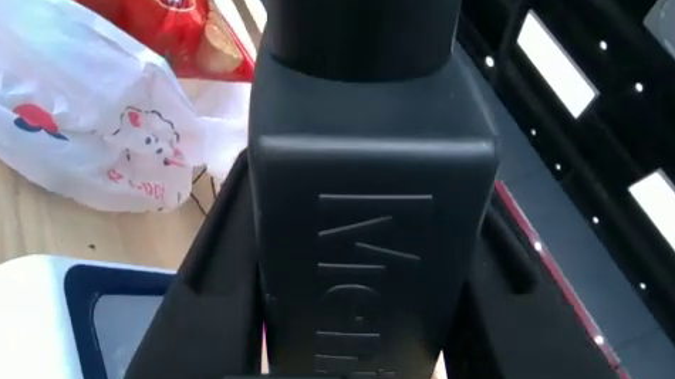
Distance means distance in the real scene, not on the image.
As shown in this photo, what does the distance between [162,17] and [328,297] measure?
29.5 centimetres

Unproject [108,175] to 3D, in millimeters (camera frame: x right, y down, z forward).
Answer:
(-143, -9, 283)

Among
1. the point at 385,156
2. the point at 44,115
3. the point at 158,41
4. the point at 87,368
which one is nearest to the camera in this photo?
the point at 385,156

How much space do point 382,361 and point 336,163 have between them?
0.047 m

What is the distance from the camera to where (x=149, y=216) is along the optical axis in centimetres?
39.4

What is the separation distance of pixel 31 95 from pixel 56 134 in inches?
0.93

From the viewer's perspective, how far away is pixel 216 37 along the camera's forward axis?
354 millimetres

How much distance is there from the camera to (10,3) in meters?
0.211

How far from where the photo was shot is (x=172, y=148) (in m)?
0.313

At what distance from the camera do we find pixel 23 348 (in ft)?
0.450

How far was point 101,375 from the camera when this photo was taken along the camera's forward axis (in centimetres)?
15.0

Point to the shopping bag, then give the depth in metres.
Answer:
[43,131], 0.239 metres

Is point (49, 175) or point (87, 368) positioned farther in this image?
point (49, 175)

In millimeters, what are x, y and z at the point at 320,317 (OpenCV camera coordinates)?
(-3, 22, 82)

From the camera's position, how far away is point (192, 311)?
0.074 meters

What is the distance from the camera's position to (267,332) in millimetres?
87

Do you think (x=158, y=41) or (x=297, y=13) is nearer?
(x=297, y=13)

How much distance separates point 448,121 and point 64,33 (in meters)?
0.238
